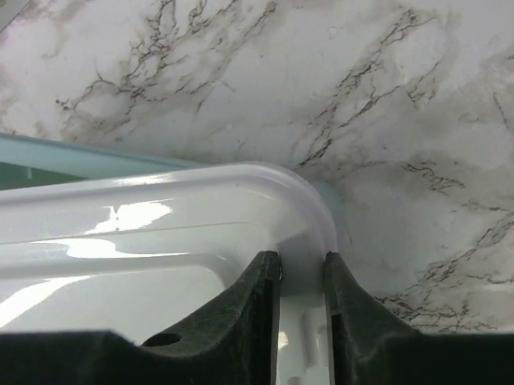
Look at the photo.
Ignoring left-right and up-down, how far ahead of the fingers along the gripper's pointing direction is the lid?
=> 0.006 meters
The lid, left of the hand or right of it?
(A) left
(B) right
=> A
